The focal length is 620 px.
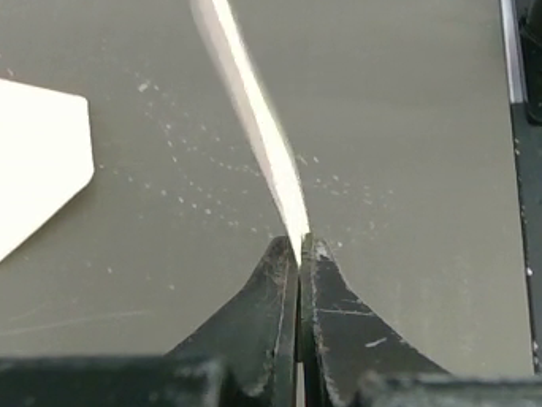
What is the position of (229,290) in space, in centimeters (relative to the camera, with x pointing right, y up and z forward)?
(-2.9, -6.1, 44.5)

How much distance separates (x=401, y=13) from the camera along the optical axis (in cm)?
56.3

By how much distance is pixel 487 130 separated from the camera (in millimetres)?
497

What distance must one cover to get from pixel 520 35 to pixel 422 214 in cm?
20.3

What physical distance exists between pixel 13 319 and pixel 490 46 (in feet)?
1.465

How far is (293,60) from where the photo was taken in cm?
54.1

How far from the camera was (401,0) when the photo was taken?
22.48 inches

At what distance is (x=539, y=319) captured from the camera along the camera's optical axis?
420 millimetres

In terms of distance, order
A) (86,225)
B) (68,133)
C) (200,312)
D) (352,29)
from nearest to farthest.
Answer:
(200,312) < (86,225) < (68,133) < (352,29)

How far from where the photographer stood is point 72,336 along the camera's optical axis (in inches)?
17.11

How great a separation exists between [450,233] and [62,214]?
0.964 feet

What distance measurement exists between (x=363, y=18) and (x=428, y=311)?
0.281m

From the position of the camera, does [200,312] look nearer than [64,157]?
Yes

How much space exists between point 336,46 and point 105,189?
0.235 metres

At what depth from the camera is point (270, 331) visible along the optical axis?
88 mm

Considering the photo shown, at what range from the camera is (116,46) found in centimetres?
55.9

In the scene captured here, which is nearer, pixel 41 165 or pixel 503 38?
pixel 41 165

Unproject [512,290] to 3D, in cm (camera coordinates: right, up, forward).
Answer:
(17.1, -6.1, 43.2)

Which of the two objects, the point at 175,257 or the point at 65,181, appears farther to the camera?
the point at 65,181

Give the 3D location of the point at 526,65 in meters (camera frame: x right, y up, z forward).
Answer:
(0.219, 0.118, 0.516)

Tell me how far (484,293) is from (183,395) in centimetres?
42.5

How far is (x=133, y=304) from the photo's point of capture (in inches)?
17.46

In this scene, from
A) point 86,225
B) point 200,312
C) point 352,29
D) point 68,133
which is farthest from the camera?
point 352,29
